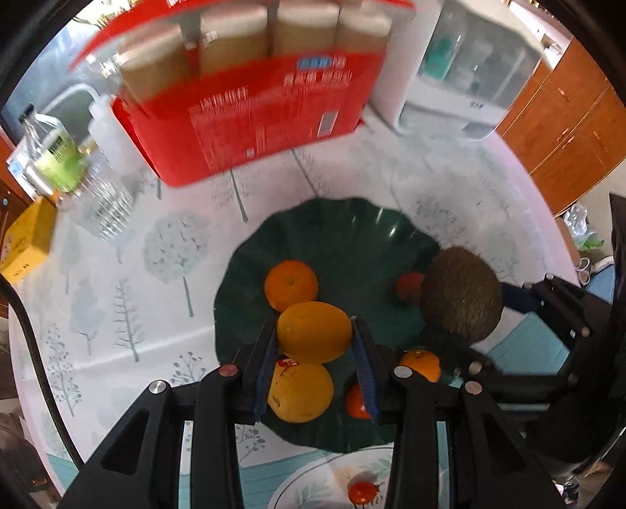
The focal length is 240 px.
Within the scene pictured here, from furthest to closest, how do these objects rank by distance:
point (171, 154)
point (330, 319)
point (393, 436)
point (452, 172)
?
1. point (452, 172)
2. point (171, 154)
3. point (393, 436)
4. point (330, 319)

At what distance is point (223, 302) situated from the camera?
195mm

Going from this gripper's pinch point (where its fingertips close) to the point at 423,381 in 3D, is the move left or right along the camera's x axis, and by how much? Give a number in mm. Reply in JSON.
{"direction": "right", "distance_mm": 39}

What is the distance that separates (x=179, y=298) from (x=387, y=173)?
0.950ft

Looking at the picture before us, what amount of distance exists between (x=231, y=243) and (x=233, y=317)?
82 mm

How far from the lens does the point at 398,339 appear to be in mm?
215

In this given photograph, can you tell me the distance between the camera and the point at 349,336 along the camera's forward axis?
11.3cm

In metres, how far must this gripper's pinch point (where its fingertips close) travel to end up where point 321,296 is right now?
0.092

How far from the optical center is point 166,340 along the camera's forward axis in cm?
19.9

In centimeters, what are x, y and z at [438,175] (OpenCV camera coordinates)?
(18.6, -13.3, 30.1)

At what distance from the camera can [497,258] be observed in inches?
10.45

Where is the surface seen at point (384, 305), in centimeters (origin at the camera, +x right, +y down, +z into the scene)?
(7.1, 3.9, 22.4)

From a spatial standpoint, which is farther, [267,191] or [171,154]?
[267,191]

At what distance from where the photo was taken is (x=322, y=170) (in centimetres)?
28.1

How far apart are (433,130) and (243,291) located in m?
0.384

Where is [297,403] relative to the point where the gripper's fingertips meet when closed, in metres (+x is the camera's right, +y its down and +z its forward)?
(-0.009, 0.062, 0.019)

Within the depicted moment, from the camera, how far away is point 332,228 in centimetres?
23.7

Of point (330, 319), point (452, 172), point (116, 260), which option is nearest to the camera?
point (330, 319)

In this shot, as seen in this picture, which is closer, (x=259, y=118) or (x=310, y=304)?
(x=310, y=304)

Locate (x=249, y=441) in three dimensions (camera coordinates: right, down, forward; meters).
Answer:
(-0.058, 0.165, 0.176)

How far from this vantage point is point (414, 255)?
9.26 inches

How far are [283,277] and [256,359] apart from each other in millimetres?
108

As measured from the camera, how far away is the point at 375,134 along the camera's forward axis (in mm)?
316

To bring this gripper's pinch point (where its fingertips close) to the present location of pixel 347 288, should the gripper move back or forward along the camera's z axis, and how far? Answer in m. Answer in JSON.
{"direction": "forward", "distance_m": 0.096}

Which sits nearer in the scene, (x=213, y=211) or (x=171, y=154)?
(x=171, y=154)

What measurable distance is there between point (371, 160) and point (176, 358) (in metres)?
0.331

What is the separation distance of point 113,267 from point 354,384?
29.6 cm
